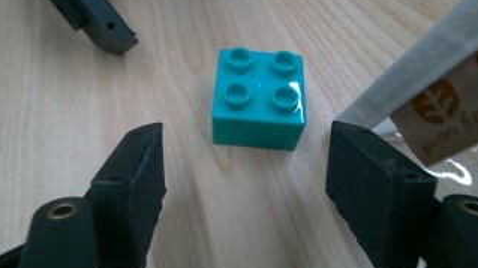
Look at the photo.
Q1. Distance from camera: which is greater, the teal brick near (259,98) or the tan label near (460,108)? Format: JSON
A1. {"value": "teal brick"}

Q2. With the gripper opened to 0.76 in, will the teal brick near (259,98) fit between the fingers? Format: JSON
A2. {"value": false}

